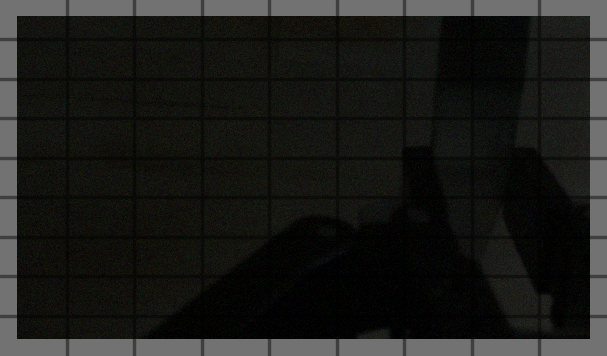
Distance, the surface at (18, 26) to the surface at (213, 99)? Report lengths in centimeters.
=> 5.8cm.
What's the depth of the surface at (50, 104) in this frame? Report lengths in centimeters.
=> 19.9cm.
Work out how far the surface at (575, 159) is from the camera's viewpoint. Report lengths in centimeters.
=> 21.2cm.
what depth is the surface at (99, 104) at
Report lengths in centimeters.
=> 19.8cm.
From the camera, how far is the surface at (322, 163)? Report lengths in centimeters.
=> 21.3cm.
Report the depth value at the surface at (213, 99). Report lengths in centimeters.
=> 19.7cm.
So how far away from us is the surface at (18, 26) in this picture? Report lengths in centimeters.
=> 18.2cm.
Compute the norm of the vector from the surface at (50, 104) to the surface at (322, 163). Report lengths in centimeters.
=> 8.7cm.
